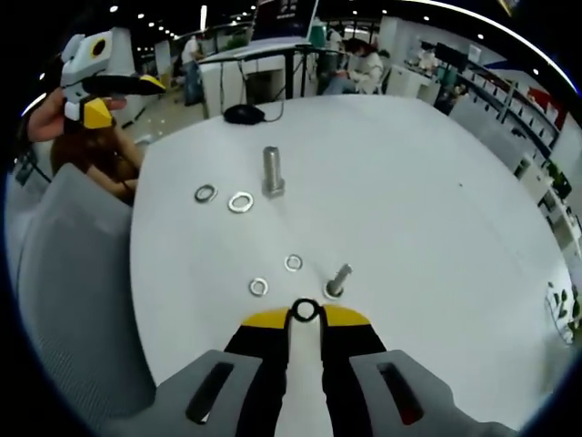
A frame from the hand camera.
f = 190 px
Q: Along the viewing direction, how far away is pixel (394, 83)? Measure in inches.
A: around 86.0 in
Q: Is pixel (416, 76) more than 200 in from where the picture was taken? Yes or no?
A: no
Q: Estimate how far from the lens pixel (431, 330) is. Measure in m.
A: around 0.151 m
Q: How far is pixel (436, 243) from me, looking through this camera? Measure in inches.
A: around 8.6 in
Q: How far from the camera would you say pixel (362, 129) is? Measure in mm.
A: around 392 mm
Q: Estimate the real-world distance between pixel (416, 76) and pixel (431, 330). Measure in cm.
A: around 342.1 cm
